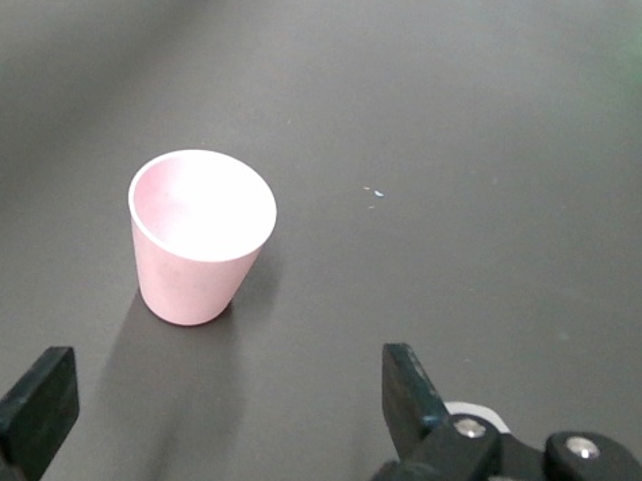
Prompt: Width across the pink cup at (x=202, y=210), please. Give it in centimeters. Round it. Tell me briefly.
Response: Side to side, the width of the pink cup at (x=202, y=210) is about 7 cm.

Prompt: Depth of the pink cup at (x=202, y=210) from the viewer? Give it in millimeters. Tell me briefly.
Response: The distance from the camera to the pink cup at (x=202, y=210) is 313 mm.

